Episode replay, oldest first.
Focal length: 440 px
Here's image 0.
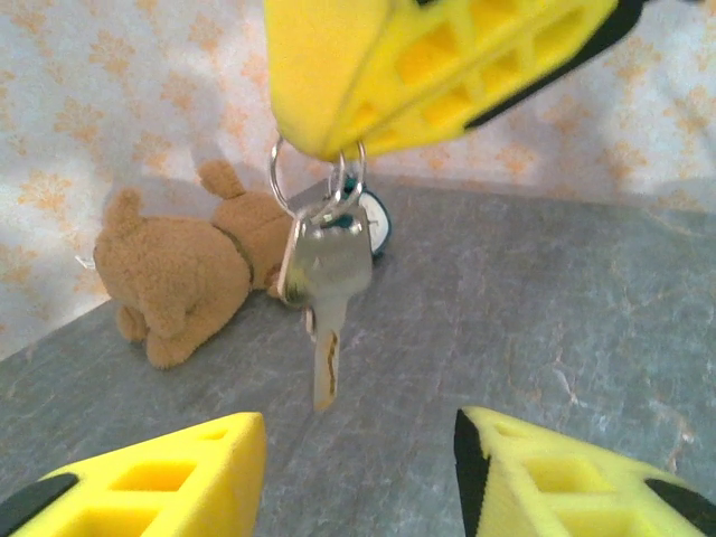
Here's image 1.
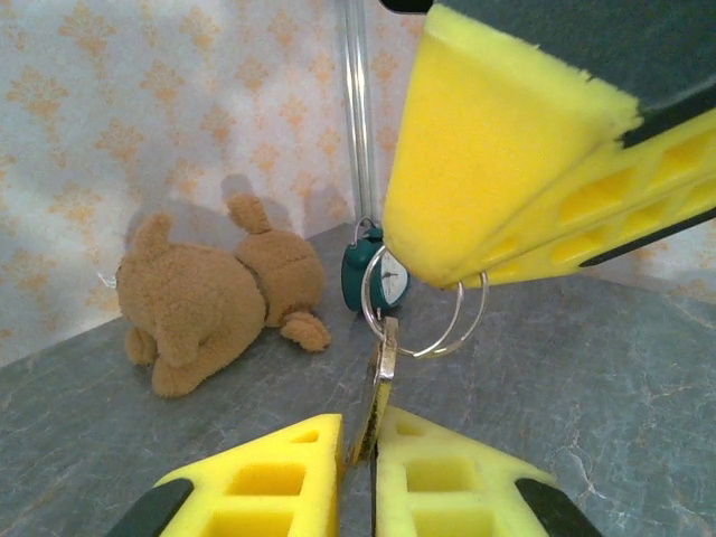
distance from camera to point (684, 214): 8.0 centimetres
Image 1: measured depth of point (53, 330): 54.0 centimetres
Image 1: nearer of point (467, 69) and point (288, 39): point (467, 69)
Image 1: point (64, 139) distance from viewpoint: 50.7 centimetres
